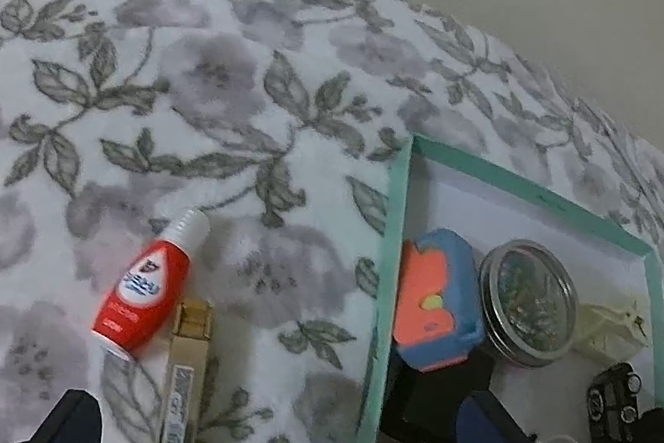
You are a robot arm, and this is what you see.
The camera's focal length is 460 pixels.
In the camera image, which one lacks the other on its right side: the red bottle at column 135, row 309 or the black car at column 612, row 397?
the black car
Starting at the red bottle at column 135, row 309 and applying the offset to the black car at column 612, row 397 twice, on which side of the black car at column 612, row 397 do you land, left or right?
right
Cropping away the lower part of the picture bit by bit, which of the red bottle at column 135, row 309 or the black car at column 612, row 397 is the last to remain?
the red bottle
